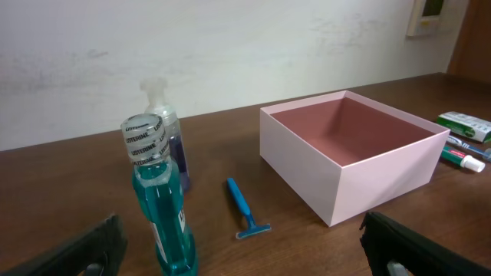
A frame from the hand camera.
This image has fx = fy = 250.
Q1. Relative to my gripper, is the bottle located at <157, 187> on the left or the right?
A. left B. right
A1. A

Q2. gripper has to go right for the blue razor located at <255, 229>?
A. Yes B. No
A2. A

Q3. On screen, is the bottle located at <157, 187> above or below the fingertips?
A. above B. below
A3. A

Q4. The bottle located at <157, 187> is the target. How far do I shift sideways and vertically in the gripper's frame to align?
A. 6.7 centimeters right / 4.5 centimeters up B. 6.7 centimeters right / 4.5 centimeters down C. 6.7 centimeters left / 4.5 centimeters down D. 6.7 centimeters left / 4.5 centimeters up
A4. C

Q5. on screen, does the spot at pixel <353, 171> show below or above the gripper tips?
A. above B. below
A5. A

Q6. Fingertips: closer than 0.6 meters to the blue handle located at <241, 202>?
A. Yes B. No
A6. A

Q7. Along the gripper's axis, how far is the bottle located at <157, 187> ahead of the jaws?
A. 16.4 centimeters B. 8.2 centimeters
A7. B

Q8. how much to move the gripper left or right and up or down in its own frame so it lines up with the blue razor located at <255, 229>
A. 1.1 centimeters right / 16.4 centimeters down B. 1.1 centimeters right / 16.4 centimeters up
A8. A

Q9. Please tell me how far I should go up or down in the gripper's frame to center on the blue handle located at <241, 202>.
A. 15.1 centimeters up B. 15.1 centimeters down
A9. B

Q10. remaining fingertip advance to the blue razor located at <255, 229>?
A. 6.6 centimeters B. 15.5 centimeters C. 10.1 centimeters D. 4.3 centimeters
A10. B

